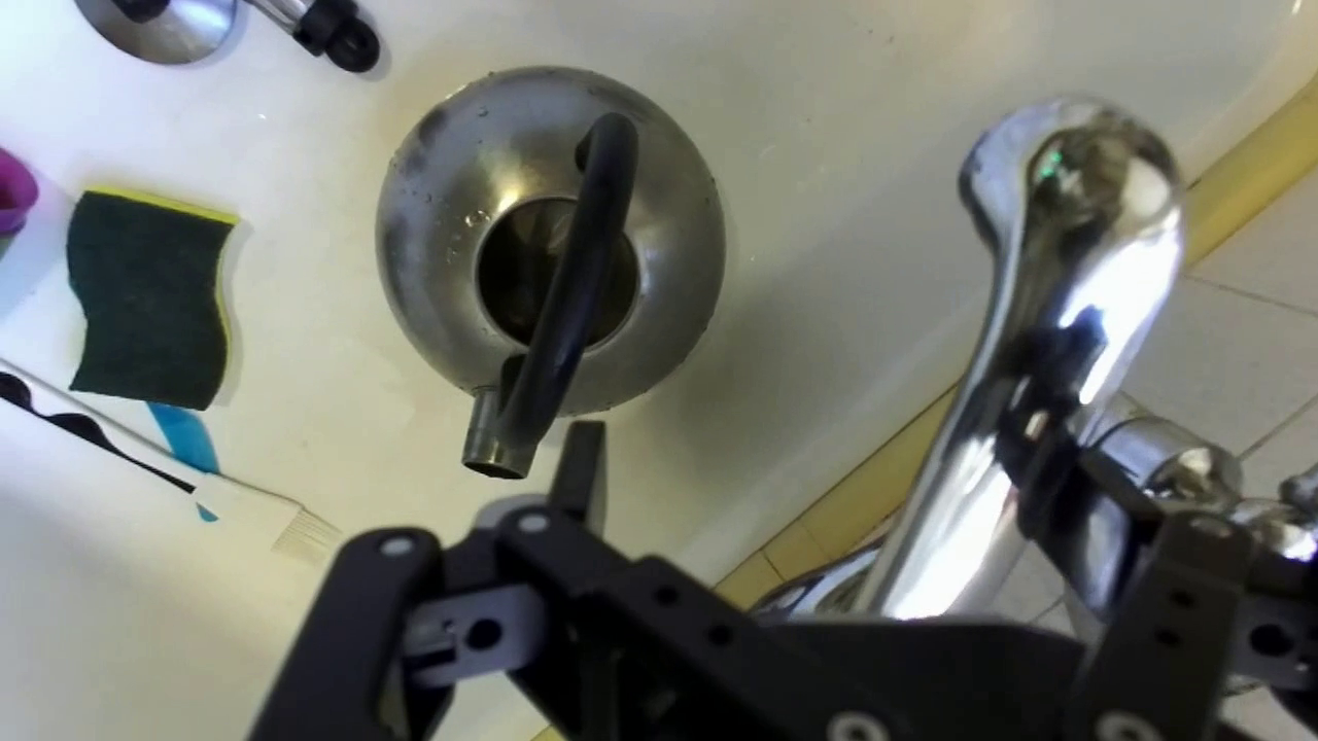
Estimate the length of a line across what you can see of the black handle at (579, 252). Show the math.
Actual span ≈ 13.0 cm
Endpoints: (516, 445), (625, 116)
Apparent span = √((625 − 516)² + (445 − 116)²) = 347 px
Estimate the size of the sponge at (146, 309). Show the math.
Actual span ≈ 11.5 cm
Endpoints: (140, 398), (154, 197)
Apparent span = √((154 − 140)² + (398 − 197)²) = 201 px
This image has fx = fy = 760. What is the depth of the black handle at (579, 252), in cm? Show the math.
Depth = focal length × actual span / apparent span = 760 × 13.0 / 347 = 28.5 cm
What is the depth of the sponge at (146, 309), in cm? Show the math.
Depth = focal length × actual span / apparent span = 760 × 11.5 / 201 = 43.5 cm
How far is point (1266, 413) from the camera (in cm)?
27.5
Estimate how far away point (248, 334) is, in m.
0.46
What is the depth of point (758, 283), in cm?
49.1
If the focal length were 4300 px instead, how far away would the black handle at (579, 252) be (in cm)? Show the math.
Depth = focal length × actual span / apparent span = 4300 × 13.0 / 347 = 161.1 cm
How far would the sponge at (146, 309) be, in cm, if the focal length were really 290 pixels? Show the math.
Depth = focal length × actual span / apparent span = 290 × 11.5 / 201 = 16.6 cm
